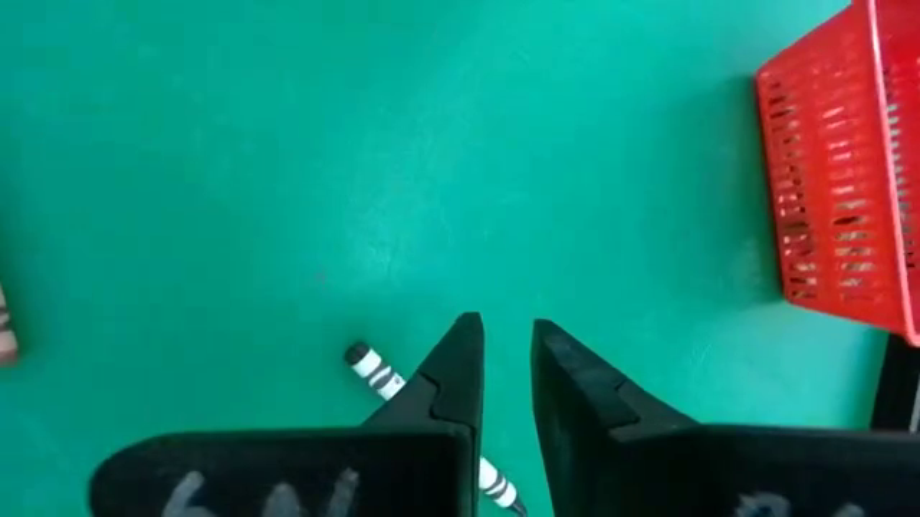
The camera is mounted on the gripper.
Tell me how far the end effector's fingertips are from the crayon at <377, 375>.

3.7 in

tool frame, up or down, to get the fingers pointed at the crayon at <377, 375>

down

